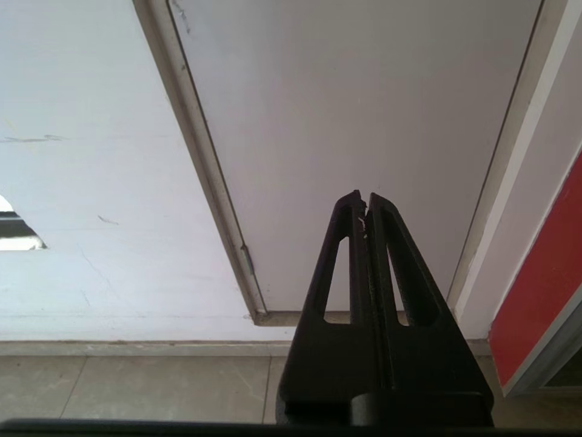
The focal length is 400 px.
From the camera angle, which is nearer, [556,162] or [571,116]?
[571,116]

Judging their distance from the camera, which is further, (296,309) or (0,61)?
(296,309)

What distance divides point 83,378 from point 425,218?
1.145 m

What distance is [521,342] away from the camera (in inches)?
32.46

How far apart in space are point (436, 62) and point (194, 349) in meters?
1.049

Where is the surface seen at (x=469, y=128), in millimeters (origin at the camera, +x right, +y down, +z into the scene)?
(301, -151, 636)

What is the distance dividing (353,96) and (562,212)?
0.426 metres

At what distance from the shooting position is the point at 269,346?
1199mm

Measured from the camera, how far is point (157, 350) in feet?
4.105

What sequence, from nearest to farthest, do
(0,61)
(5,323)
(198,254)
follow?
1. (0,61)
2. (198,254)
3. (5,323)

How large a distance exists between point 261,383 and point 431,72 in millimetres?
985

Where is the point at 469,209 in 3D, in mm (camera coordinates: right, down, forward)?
(365, -19, 773)

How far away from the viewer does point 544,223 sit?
2.373 ft

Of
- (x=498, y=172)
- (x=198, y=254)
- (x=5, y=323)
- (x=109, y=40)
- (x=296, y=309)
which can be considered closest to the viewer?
(x=109, y=40)

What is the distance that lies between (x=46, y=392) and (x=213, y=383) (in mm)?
509

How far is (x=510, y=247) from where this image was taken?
0.794m

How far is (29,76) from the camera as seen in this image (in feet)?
2.024

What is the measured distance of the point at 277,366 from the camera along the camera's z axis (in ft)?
3.959

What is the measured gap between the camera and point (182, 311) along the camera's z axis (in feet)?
3.593

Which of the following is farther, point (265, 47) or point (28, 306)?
point (28, 306)

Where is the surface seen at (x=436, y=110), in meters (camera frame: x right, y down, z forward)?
(0.236, -0.175, 0.619)

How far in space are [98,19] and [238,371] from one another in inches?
39.27

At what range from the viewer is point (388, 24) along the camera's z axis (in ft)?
1.744
